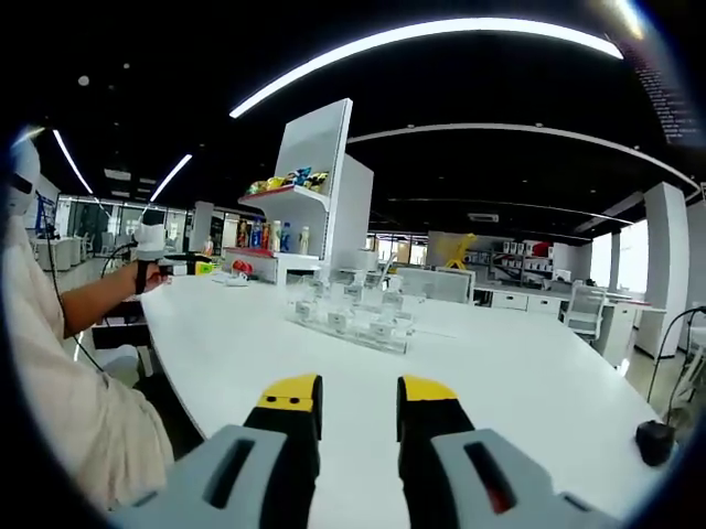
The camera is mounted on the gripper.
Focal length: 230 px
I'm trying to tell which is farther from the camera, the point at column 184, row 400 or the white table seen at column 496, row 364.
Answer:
the white table seen at column 496, row 364
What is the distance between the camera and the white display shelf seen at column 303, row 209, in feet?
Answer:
4.8 ft
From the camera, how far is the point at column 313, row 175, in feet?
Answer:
4.4 ft
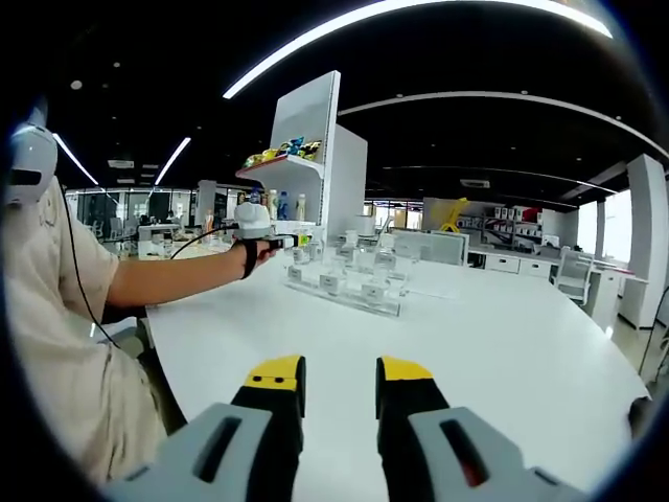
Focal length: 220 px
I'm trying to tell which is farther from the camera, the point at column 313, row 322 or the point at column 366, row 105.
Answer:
the point at column 366, row 105
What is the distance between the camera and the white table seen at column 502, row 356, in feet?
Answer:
0.8 ft
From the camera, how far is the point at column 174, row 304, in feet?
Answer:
1.1 ft
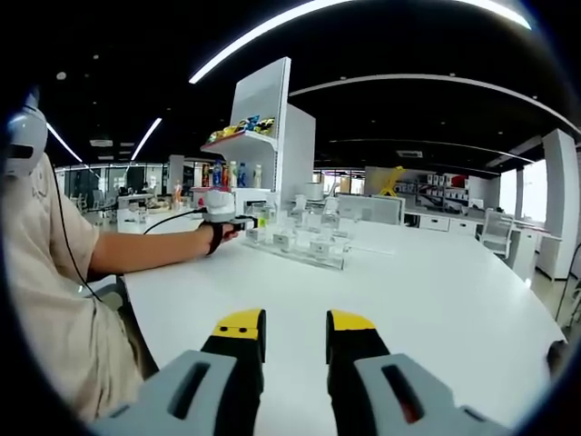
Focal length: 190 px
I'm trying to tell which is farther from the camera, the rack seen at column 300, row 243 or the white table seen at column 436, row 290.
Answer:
the rack
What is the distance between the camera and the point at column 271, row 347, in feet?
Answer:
0.6 ft
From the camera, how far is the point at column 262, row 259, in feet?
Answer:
1.5 ft
